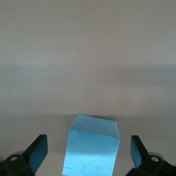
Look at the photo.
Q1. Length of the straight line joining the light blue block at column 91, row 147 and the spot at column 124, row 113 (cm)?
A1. about 7.8 centimeters

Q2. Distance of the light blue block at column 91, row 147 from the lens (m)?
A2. about 0.162 meters

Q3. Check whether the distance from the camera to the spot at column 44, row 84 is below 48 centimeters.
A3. yes

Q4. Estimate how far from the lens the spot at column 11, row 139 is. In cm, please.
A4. about 23.9 centimeters

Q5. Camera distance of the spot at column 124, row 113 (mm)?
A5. about 212 millimeters

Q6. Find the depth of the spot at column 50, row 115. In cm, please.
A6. about 22.7 centimeters

